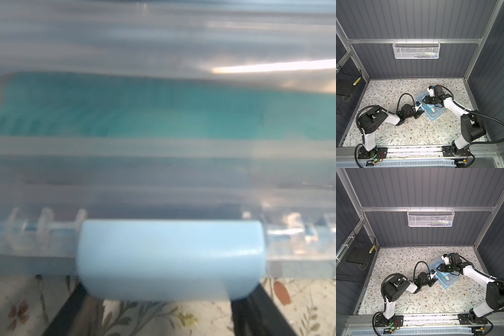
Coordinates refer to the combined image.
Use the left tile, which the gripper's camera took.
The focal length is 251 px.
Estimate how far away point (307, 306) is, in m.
0.131
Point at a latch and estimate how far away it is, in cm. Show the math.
Location: (170, 258)
Edges: (76, 260), (266, 260)
Apparent span = 266 - 76 = 190 px
Physical span ~ 4.8 cm
Distance from the camera = focal length * physical span / apparent span = 251 * 4.8 / 190 = 6.3 cm
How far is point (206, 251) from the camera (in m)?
0.063
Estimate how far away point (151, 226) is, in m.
0.065
